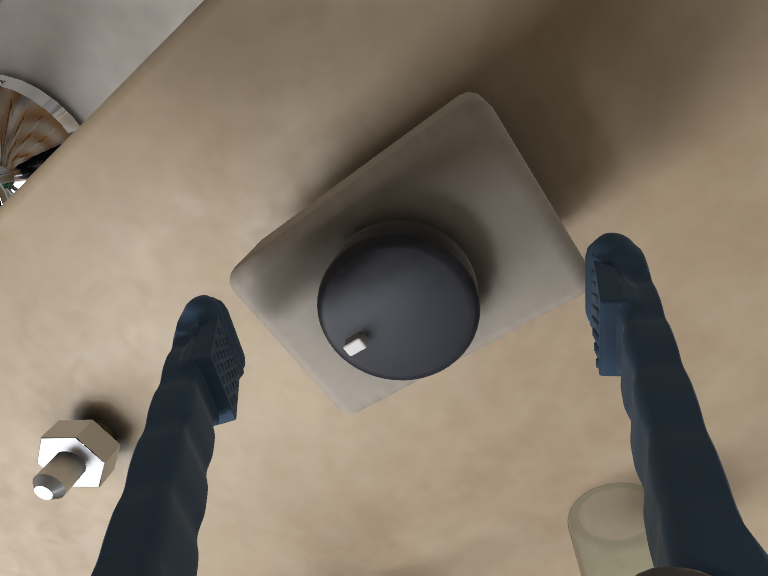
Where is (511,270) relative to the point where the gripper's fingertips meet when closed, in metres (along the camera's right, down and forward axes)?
(0.043, -0.013, 0.013)

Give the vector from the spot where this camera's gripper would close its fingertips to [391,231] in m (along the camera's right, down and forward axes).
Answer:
(-0.005, -0.025, -0.008)

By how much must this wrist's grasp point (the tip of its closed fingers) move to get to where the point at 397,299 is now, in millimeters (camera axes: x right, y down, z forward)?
(-2, -2, -4)

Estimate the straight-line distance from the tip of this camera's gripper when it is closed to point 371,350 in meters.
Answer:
0.022

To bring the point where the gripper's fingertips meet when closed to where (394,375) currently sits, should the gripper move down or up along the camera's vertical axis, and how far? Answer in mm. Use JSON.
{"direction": "down", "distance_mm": 28}

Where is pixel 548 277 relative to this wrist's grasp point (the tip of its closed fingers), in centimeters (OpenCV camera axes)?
(5.7, -1.0, 1.3)

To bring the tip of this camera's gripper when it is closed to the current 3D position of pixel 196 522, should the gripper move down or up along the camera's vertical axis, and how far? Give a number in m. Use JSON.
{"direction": "down", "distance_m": 0.048}

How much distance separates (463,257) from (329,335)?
0.188 feet

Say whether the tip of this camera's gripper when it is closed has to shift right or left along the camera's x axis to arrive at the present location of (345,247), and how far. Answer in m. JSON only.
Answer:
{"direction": "left", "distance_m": 0.021}

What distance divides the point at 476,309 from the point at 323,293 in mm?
55

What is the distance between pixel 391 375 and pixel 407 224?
0.058m

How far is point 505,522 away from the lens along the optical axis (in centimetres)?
35.2

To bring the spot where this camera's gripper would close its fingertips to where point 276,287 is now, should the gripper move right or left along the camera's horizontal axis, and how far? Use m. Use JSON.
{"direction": "left", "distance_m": 0.052}

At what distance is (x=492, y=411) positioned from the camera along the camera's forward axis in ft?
1.021

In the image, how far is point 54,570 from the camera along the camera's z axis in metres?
0.437

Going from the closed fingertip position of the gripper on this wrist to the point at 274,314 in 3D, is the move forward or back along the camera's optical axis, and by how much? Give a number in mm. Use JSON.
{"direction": "forward", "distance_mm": 33}

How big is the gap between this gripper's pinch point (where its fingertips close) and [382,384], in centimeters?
5.8

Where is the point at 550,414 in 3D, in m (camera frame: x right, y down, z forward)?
(0.105, 0.080, 0.307)

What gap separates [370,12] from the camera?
0.732 ft

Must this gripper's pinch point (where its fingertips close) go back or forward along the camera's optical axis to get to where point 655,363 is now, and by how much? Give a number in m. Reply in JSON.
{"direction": "back", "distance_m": 0.069}
